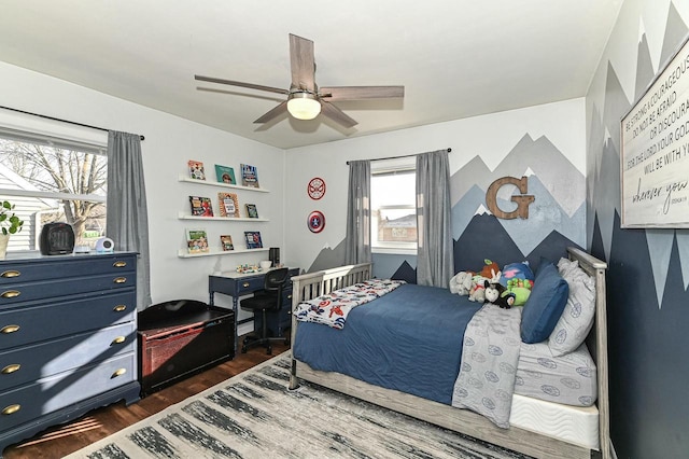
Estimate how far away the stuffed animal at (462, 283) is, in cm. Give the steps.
Edge pixels: (461, 271), (461, 295)
True size ~ 23.5 cm
Apparent size = 295 - 271 = 24 px
Focal length ~ 320 px
Depth = focal length * true size / apparent size = 320 * 23.5 / 24 = 313.3 cm
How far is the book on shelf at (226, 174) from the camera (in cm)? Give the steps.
Edge pixels: (215, 174), (235, 174)
True size ~ 23.5 cm
Apparent size = 235 - 215 = 20 px
Depth = focal length * true size / apparent size = 320 * 23.5 / 20 = 376.0 cm
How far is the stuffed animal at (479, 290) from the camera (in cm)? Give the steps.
Edge pixels: (478, 274), (476, 301)
True size ~ 24.3 cm
Apparent size = sqrt((478 - 476)**2 + (301 - 274)**2) = 27 px
Depth = focal length * true size / apparent size = 320 * 24.3 / 27 = 288.0 cm
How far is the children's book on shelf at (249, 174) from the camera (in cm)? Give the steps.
Edge pixels: (249, 164), (249, 187)
True size ~ 29.7 cm
Apparent size = 187 - 164 = 23 px
Depth = focal length * true size / apparent size = 320 * 29.7 / 23 = 413.2 cm
